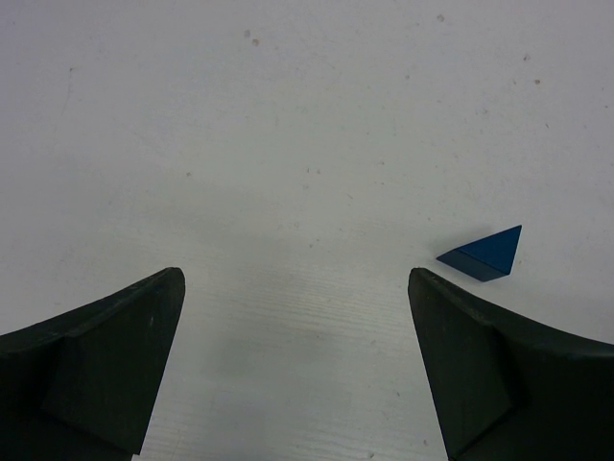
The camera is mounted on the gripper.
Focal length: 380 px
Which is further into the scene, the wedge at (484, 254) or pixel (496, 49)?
Pixel (496, 49)
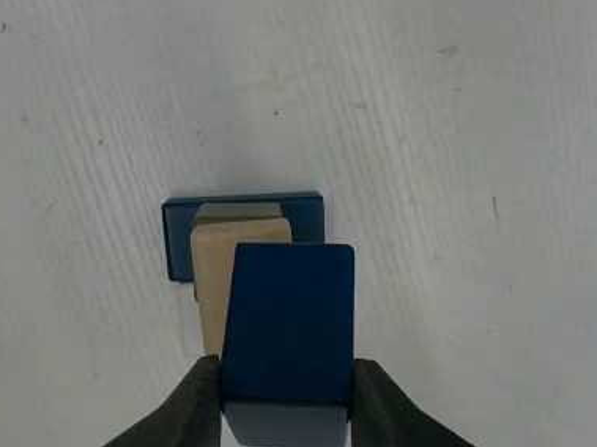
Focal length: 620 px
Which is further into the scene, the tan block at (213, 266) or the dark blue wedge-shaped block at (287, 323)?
The tan block
